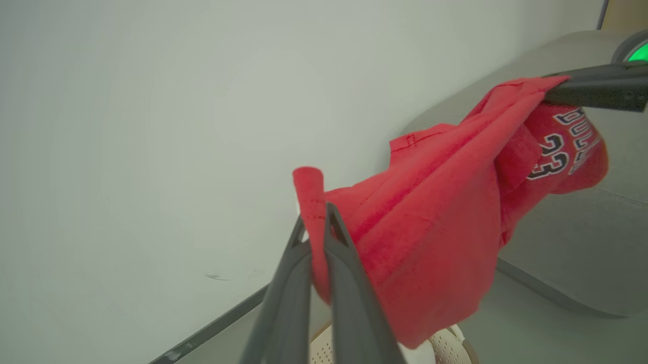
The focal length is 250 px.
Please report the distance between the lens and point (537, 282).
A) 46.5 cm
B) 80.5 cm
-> A) 46.5 cm
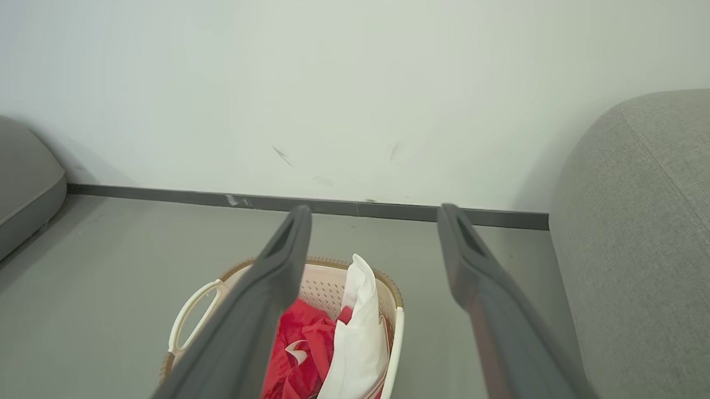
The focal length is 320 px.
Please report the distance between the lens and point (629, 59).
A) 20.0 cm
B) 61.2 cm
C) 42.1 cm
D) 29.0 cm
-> C) 42.1 cm
